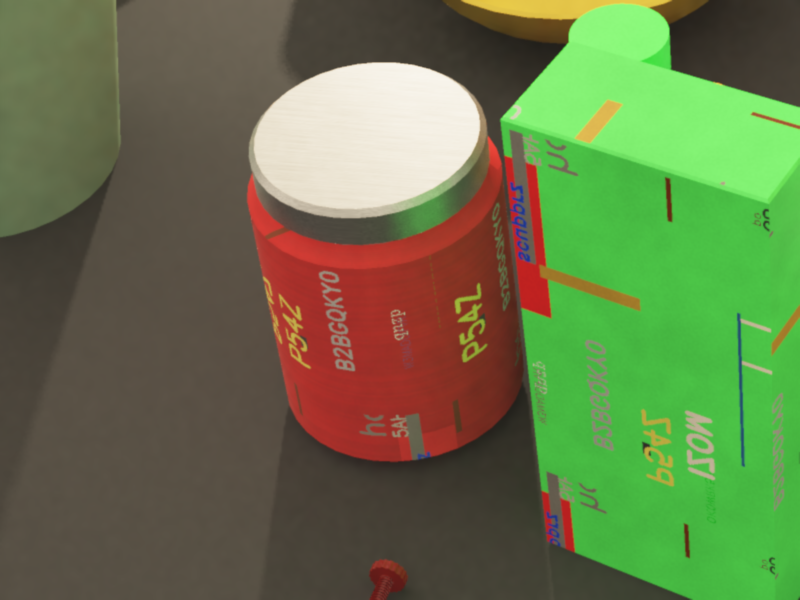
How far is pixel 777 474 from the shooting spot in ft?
2.33

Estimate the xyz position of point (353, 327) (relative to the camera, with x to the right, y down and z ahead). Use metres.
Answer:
(-0.015, 0.009, 0.780)

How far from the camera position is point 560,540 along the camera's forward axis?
2.592 ft

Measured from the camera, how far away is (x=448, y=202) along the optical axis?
2.492 feet

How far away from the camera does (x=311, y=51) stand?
99.8 centimetres

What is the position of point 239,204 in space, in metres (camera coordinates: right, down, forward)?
(-0.060, -0.036, 0.934)

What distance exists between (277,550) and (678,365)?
0.559 feet

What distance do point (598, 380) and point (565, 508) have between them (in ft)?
0.22

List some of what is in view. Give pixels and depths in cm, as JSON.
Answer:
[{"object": "jar", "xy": [386, 260], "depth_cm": 76.1}]

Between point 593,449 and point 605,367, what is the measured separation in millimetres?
39

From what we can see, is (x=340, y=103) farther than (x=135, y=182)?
No

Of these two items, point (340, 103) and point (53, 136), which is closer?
point (340, 103)

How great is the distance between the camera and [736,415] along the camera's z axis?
2.300 ft

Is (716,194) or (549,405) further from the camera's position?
(549,405)

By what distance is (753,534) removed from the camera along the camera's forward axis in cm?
73.2

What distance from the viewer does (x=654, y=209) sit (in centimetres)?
66.4

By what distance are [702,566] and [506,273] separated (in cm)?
11.6

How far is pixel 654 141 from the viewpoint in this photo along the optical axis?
0.66 metres
